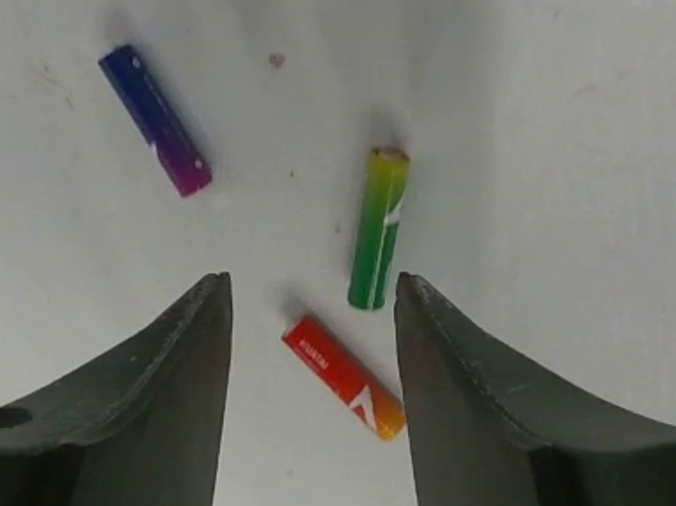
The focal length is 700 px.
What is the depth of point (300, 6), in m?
0.168
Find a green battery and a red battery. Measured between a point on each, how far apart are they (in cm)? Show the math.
Green battery: at (387, 166), depth ≈ 16.8 cm
Red battery: at (375, 405), depth ≈ 19.7 cm
Difference in the image plane ≈ 6.6 cm
Depth difference = 19.7 - 16.8 = 2.9 cm
Distance = √(difference in the image plane² + depth difference²) = √(6.6² + 2.9²) = 7.2 cm
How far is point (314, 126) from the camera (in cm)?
17.8
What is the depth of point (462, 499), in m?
0.085
